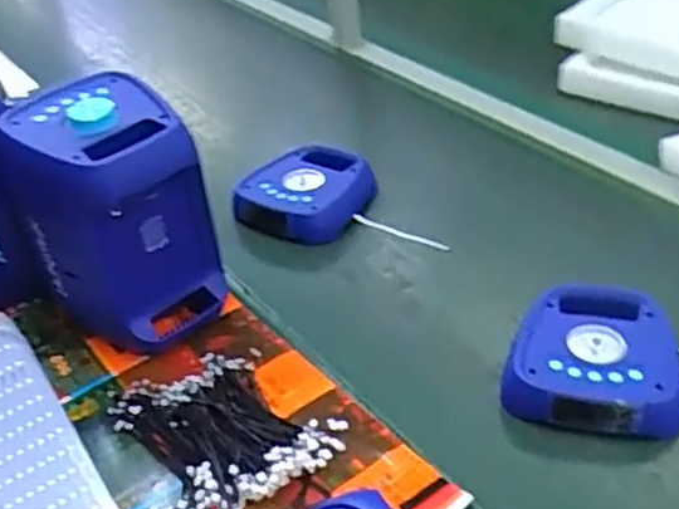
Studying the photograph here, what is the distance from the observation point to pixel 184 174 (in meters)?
0.755

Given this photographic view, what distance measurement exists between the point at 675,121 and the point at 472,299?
0.364 metres

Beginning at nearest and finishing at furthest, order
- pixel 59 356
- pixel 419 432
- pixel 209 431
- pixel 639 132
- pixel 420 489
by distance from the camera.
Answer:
1. pixel 420 489
2. pixel 209 431
3. pixel 59 356
4. pixel 419 432
5. pixel 639 132

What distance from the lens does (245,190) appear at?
3.384 ft

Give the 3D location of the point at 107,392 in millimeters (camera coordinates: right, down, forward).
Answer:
(-235, 140, 807)

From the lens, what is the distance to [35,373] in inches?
32.00

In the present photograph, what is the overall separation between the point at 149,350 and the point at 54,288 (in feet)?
0.377

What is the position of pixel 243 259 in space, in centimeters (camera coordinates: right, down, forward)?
(-12.2, 0.7, 102.5)

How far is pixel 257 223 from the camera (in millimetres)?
1021

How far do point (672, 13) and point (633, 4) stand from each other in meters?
0.058

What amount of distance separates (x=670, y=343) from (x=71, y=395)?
1.947 ft

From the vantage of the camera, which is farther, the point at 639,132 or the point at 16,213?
the point at 639,132

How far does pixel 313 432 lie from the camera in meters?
0.714

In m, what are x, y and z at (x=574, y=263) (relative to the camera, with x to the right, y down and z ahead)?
(0.307, 0.012, 1.065)

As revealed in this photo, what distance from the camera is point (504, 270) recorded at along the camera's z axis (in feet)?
3.732

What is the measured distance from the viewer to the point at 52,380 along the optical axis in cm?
82.6

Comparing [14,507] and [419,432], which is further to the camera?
[419,432]

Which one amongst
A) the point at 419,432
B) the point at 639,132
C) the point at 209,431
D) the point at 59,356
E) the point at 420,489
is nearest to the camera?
the point at 420,489

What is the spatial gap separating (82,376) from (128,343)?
0.061 m

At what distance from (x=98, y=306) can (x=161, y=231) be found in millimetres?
112

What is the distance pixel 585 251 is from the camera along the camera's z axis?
3.516ft

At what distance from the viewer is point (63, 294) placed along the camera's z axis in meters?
0.826
